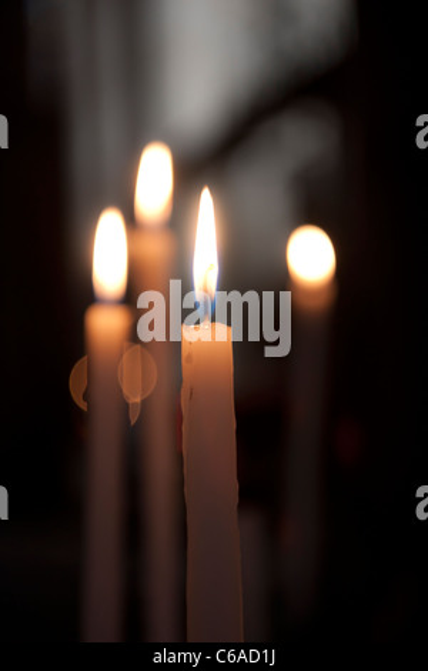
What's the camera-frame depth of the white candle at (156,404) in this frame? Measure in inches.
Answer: 20.8
